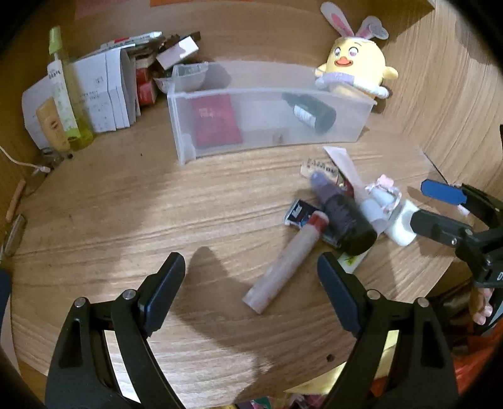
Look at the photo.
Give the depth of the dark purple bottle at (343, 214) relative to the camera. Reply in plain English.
In camera coordinates, the dark purple bottle at (343, 214) has a depth of 4.8 in.
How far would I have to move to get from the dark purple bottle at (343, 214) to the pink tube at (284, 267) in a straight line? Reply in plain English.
The dark purple bottle at (343, 214) and the pink tube at (284, 267) sit about 2.1 in from each other.
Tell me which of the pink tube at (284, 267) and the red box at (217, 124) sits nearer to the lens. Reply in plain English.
In the comparison between the pink tube at (284, 267) and the red box at (217, 124), the closer to the camera is the pink tube.
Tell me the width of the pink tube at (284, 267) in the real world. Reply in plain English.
The true width of the pink tube at (284, 267) is 0.6 in.
